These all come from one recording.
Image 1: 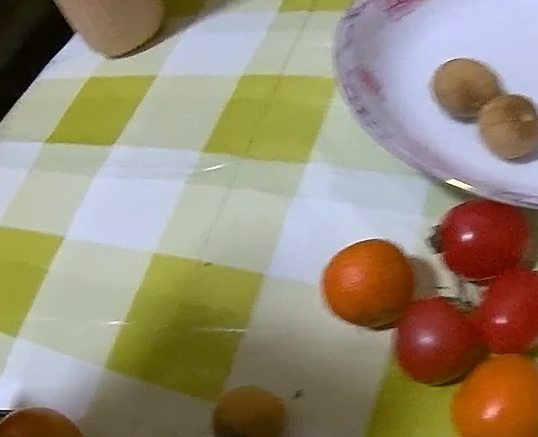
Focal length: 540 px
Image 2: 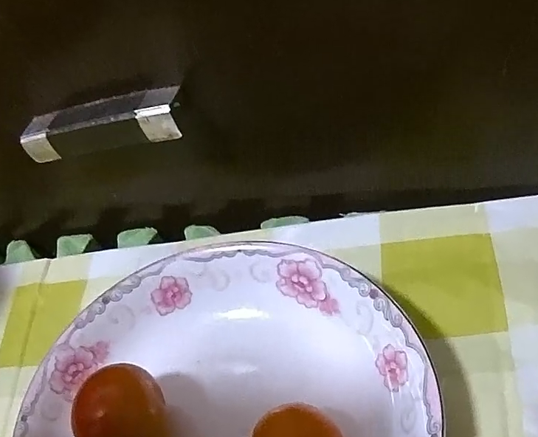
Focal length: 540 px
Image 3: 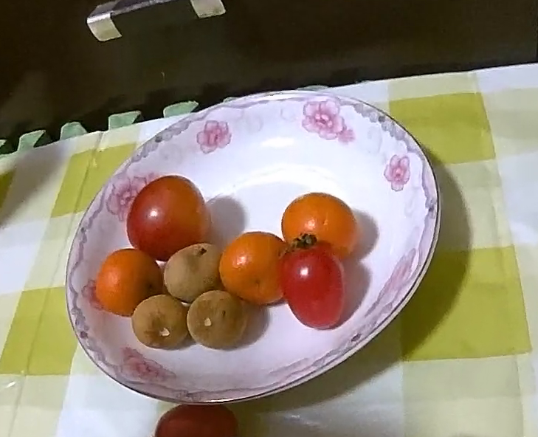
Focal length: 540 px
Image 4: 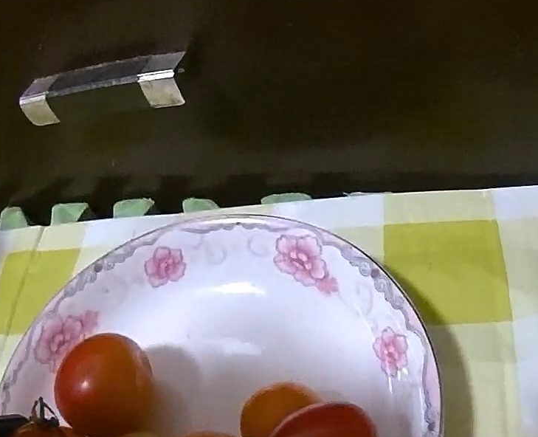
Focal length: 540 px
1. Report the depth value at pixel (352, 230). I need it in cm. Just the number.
26.4
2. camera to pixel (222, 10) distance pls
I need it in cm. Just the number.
22.8
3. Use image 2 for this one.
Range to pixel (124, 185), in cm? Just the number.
30.6
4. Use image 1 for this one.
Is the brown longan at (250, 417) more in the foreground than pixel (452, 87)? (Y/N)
Y.
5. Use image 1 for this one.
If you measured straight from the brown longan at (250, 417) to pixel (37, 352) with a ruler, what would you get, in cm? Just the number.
11.5
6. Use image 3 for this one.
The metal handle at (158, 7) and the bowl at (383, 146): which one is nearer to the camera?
bowl
